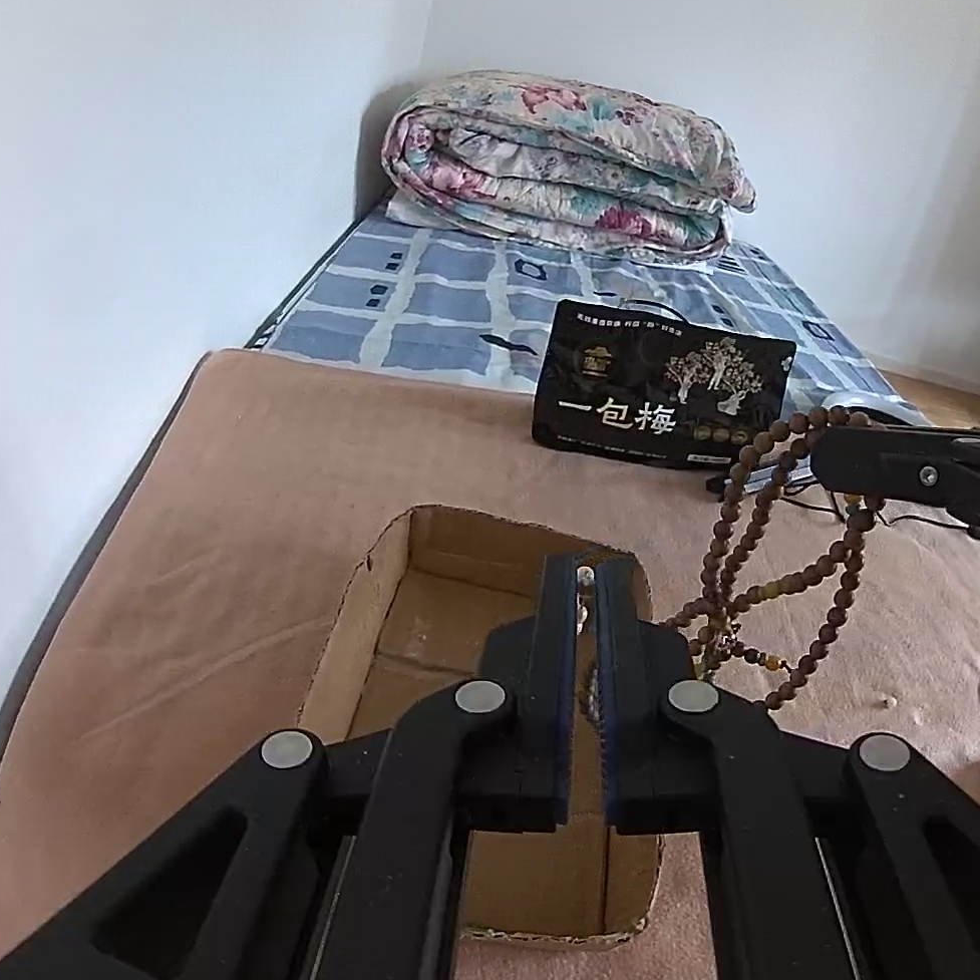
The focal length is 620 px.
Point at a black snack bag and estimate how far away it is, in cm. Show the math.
Pixel: (642, 388)
Edge pixels: (647, 461), (675, 320)
Apparent size = sqrt((675 - 647)^2 + (461 - 320)^2) = 144 px
Real size: about 14.1 cm
Depth = focal length * real size / apparent size = 620 * 14.1 / 144 = 60.7 cm
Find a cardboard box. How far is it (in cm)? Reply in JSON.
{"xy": [441, 579], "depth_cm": 42.1}
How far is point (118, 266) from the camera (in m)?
0.36
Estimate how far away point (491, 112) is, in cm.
102.3
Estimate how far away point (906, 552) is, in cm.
58.3
